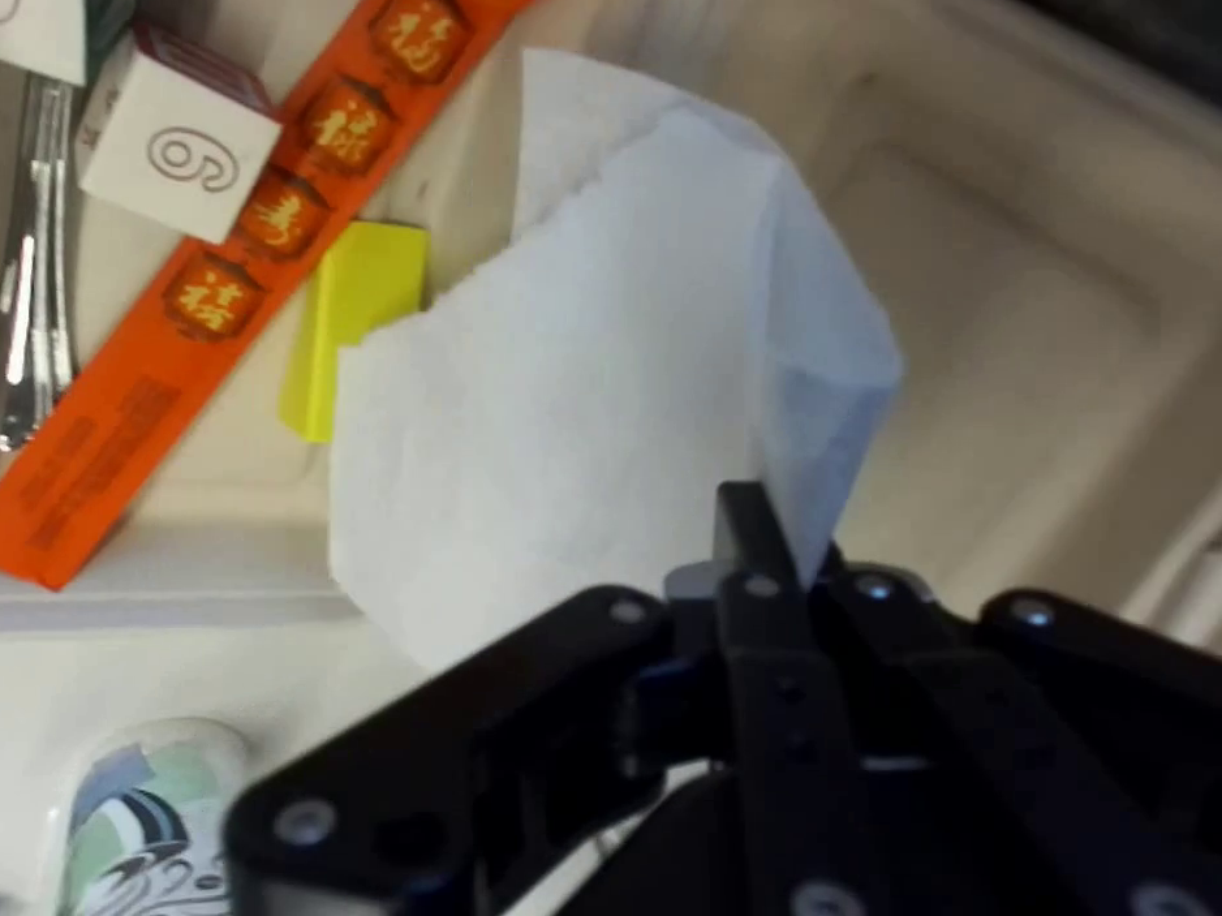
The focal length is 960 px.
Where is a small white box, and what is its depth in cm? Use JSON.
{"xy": [180, 129], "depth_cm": 18.9}
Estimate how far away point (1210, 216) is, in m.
0.176
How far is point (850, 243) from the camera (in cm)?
24.4
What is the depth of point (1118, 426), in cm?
21.2
